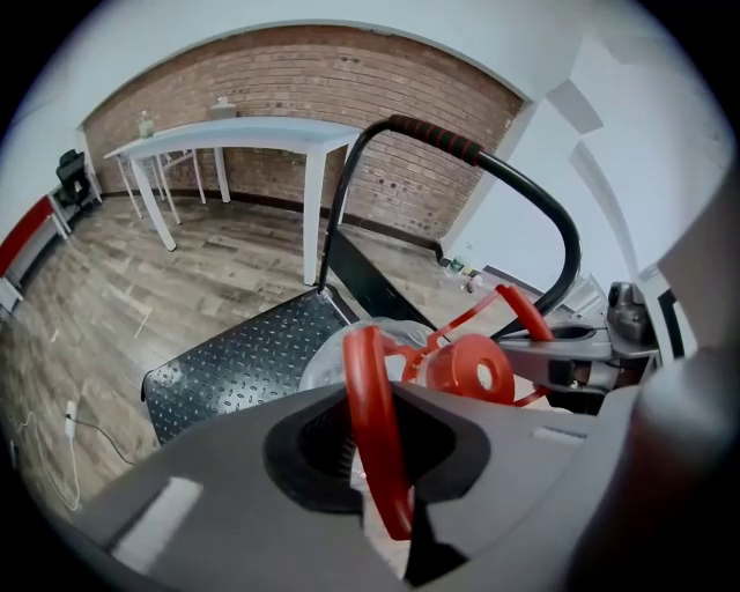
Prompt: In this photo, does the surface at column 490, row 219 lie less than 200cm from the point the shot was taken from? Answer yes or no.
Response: yes

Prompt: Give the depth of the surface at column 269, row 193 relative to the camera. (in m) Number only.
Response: 1.224

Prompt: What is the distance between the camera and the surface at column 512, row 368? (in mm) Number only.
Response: 113

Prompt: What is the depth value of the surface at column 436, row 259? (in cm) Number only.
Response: 146.7

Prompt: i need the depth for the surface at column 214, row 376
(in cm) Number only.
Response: 43.0

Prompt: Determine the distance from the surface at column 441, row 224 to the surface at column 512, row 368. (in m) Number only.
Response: 1.476

